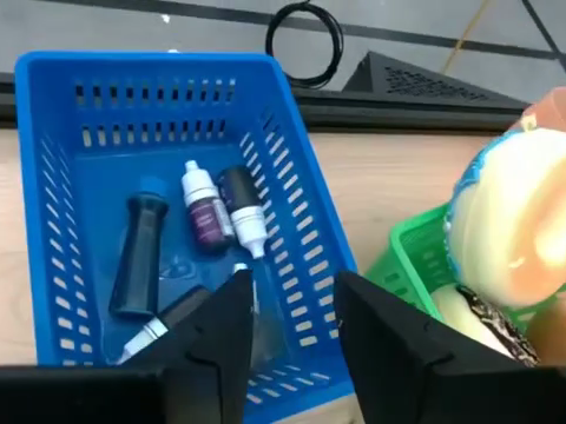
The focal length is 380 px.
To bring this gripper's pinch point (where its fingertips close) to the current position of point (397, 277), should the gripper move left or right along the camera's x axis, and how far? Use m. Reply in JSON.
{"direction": "right", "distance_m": 0.047}

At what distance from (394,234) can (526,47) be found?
252.3 centimetres

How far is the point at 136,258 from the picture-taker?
0.16 metres

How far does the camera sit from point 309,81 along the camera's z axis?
142.5 cm

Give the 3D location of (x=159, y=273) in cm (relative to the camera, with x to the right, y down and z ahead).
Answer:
(-5.9, 3.0, 17.8)

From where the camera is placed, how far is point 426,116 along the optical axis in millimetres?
277

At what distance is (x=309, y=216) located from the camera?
0.562 feet

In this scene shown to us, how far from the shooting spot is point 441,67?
1.81m

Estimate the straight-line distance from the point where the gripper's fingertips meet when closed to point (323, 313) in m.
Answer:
0.06

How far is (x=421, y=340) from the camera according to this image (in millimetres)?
67

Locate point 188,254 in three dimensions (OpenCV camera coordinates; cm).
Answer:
(-4.7, 2.1, 18.7)

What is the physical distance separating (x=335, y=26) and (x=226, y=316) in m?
1.39

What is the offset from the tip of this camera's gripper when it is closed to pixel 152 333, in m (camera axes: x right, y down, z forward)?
(-0.054, 0.028, 0.039)

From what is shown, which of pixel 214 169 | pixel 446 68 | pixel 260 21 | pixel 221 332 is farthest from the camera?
pixel 446 68

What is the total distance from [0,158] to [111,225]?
0.06m

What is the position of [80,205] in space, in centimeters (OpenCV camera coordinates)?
(-9.7, -0.3, 17.6)

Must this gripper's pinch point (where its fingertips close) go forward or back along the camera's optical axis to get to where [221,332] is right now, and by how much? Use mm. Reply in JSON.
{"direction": "back", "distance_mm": 42}

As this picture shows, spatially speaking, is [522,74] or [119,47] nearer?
[119,47]

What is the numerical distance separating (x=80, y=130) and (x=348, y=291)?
0.492 feet

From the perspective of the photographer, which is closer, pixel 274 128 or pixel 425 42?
pixel 274 128

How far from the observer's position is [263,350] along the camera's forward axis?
178mm

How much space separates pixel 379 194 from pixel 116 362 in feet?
0.58

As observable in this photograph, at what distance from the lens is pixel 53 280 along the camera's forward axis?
12.3 cm

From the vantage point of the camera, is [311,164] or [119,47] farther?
[119,47]

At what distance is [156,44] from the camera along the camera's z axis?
4.297ft

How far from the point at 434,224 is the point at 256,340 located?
0.322 ft

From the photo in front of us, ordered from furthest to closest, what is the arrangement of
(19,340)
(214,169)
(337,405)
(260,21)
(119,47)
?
(260,21), (119,47), (214,169), (337,405), (19,340)
